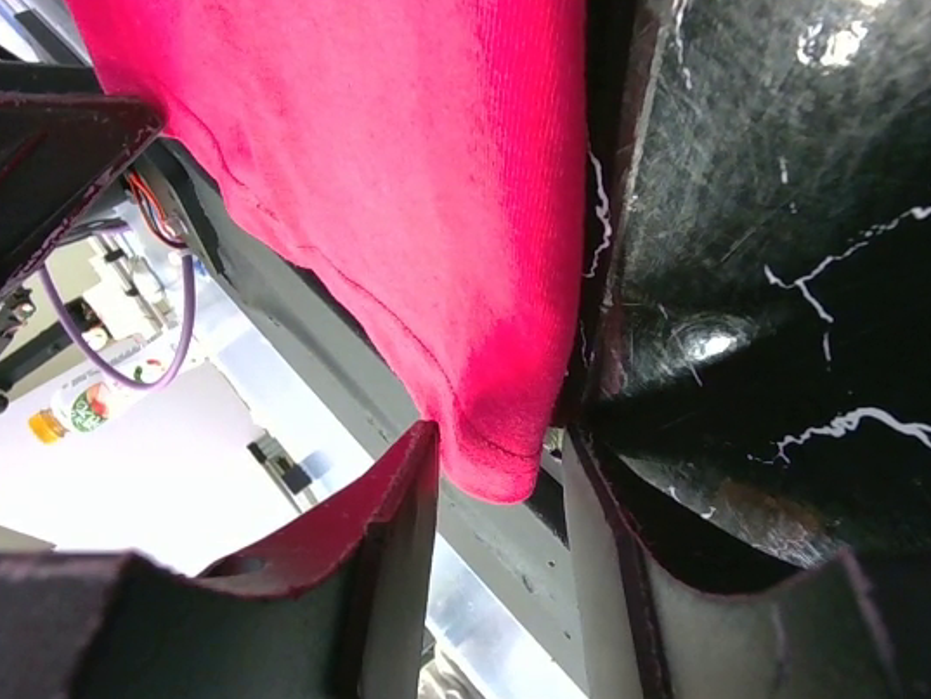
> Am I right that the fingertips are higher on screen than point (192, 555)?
Yes.
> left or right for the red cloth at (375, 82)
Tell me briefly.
Confirmed: left.
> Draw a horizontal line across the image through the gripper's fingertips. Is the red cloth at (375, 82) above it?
Yes.
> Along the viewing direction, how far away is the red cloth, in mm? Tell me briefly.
Estimated at 115 mm.
